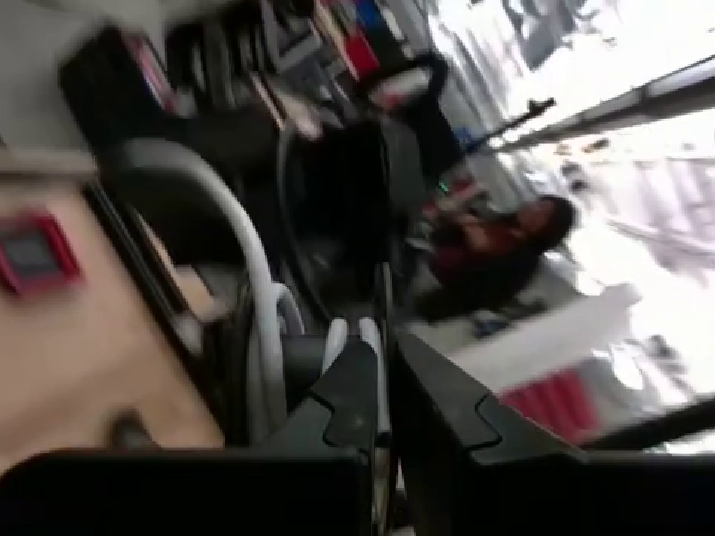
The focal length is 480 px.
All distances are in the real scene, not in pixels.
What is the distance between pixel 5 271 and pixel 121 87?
1859 millimetres

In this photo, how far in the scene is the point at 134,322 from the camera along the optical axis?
727 millimetres

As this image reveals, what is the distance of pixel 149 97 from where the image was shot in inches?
81.14

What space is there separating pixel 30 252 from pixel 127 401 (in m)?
0.24

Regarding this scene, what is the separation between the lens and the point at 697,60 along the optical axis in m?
2.17

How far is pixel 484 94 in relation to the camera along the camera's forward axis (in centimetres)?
502.6

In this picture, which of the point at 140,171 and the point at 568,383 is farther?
the point at 568,383

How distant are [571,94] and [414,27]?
174.5 cm

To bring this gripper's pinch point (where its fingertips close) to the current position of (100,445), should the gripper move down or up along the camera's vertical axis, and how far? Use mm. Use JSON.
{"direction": "down", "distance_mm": 199}

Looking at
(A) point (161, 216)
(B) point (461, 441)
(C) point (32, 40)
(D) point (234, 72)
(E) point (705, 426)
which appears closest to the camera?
(B) point (461, 441)

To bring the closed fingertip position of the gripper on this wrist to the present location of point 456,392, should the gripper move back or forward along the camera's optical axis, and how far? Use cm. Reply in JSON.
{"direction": "back", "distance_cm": 3.5}

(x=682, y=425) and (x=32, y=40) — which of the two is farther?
(x=32, y=40)

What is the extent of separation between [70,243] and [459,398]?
2.477 feet

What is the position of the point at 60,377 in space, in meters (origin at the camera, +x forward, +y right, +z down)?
(0.566, -0.363, 0.134)

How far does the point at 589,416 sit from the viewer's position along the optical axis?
207.53 inches

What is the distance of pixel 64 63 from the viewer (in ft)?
7.10

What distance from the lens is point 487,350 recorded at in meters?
5.40

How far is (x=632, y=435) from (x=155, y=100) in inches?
82.66

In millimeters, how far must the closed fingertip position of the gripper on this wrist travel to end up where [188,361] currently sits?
753

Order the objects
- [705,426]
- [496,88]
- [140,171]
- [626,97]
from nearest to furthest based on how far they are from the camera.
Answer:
[140,171] → [705,426] → [626,97] → [496,88]

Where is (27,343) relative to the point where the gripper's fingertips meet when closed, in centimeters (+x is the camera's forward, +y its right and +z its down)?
(43.9, -39.7, 6.9)

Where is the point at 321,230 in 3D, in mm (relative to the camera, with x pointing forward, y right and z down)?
(237, -18, -19)

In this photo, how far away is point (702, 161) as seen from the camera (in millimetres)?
3688

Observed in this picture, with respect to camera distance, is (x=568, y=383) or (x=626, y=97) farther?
(x=568, y=383)

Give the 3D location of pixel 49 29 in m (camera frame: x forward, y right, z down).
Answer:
(2.355, -1.560, -1.212)

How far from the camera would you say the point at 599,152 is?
16.556ft

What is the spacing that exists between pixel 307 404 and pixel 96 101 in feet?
8.24
